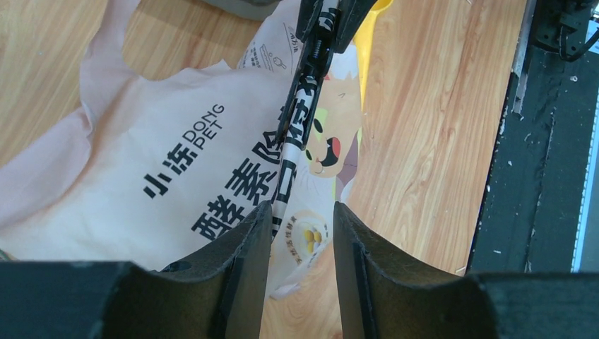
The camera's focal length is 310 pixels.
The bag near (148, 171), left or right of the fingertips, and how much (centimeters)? Left: 7.9 centimeters
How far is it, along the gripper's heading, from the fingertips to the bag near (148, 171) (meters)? Approximately 0.018 meters
